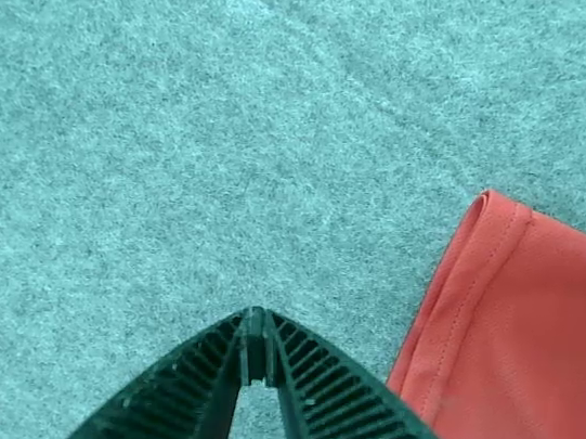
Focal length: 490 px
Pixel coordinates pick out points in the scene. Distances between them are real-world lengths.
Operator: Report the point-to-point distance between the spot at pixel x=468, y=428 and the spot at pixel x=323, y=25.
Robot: 6.9 inches.
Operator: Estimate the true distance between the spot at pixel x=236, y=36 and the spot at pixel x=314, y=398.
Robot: 6.5 inches.
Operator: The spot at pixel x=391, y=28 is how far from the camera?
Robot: 8.1 inches.
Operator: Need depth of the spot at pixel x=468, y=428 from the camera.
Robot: 7.9 inches.
